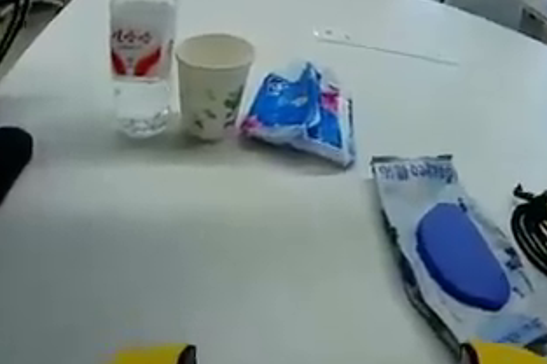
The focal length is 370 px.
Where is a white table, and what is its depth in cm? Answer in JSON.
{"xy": [283, 275], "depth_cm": 24.4}
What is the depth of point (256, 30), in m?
0.53
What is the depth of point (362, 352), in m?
0.22
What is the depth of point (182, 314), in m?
0.20
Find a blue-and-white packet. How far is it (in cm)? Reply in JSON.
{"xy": [303, 112], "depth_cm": 35.9}
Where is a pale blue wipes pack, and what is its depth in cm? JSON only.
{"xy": [458, 251], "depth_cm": 29.0}
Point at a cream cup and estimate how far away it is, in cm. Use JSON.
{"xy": [214, 83], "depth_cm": 27.6}
